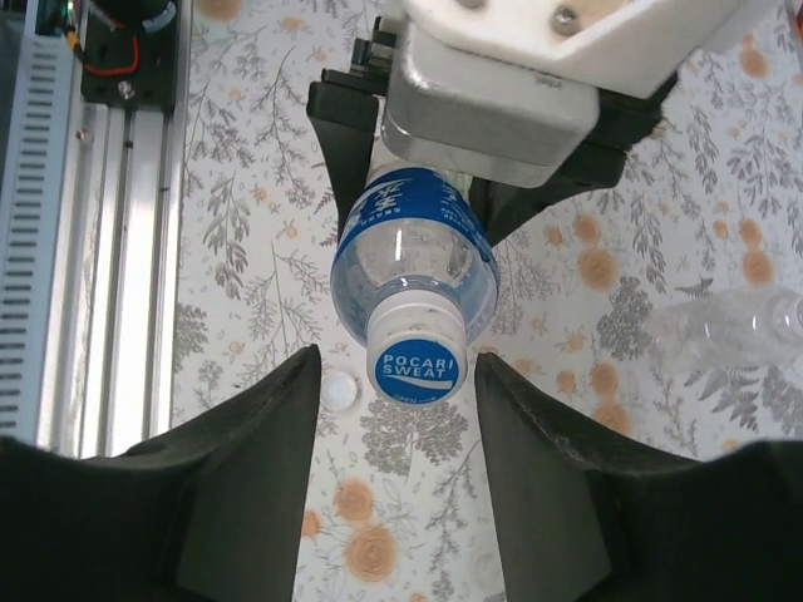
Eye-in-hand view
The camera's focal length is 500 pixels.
For the fingers to line up with the loose white bottle cap, the hand should shift 51 mm left.
The gap between the jaw tips and the aluminium rail is about 335 mm.
The approach depth from the fingertips to the loose white bottle cap is about 116 mm.
